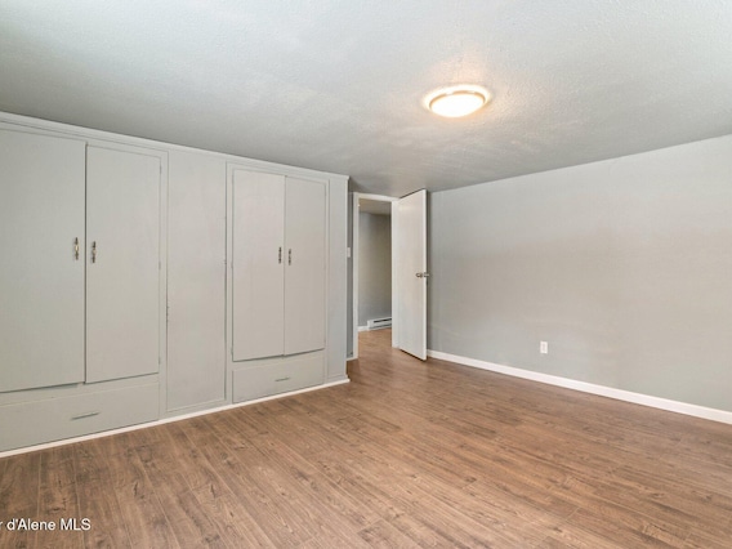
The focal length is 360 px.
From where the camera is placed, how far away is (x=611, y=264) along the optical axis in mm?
3458

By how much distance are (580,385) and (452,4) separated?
143 inches

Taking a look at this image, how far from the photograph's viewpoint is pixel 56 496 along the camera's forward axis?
6.52 feet

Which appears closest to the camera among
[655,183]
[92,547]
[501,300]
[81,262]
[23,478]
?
[92,547]

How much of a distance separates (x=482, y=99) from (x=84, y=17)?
6.38 feet

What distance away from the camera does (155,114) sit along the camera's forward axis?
7.94ft

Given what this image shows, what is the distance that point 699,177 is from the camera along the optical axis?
117 inches

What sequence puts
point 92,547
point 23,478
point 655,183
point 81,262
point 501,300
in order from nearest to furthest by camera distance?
point 92,547, point 23,478, point 81,262, point 655,183, point 501,300

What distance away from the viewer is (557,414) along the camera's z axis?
307 centimetres

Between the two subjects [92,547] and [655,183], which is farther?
[655,183]

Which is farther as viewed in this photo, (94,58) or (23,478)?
(23,478)

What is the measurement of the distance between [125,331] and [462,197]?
3959 millimetres

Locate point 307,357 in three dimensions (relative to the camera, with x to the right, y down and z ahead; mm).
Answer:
(-606, 863, 3795)

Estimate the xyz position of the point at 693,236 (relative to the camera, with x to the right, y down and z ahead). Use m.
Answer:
(2.73, -0.32, 2.99)

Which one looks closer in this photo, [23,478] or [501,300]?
[23,478]

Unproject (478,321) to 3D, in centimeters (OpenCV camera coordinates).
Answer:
(143, 60, 460)

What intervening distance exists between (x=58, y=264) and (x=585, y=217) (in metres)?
4.52

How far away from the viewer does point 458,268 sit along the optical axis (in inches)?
191

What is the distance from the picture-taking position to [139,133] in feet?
9.13

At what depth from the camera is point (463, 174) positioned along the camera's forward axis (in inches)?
161

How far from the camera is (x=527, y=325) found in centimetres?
410

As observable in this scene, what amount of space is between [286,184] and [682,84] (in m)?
3.03

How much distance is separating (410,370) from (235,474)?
2623mm
